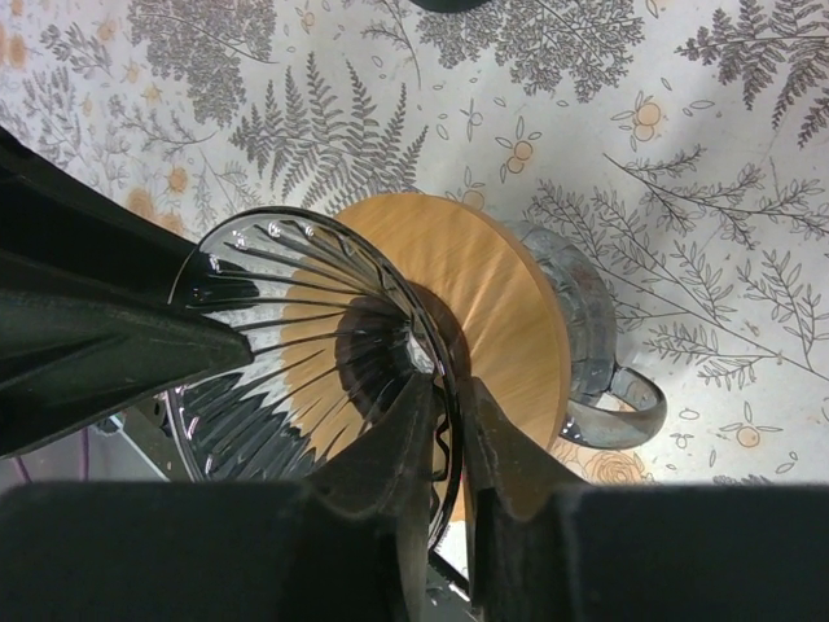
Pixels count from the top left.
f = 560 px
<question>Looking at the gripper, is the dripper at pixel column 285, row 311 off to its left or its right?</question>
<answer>left</answer>
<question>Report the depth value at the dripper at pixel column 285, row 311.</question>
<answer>18.5 cm</answer>
